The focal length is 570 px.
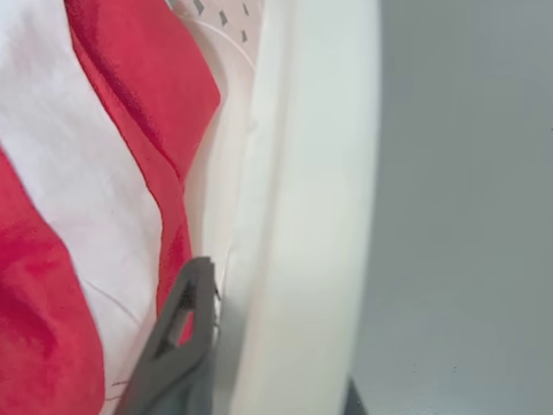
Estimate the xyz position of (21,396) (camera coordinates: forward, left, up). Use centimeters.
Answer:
(16.1, 7.5, -5.5)

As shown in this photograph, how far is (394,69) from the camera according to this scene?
22.8 cm

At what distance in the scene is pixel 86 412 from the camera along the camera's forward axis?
16.3 centimetres

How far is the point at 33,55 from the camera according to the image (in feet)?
0.484

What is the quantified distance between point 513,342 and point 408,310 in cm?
4.1

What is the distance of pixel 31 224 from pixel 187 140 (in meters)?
0.054

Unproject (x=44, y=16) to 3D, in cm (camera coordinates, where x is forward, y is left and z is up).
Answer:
(14.6, 6.4, 5.3)

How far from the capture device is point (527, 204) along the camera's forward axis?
225mm

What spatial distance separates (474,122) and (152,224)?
0.443ft

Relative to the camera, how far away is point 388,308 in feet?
0.747

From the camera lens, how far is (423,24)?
0.228 metres

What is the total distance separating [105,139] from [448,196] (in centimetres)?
13.6

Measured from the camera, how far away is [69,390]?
6.36 inches

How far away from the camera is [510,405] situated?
0.224 meters

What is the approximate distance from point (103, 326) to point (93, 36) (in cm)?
8.7

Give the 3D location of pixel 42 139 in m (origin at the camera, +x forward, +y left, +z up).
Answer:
(0.151, 0.066, 0.019)

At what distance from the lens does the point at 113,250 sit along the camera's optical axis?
164 mm

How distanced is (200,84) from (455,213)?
0.374 ft
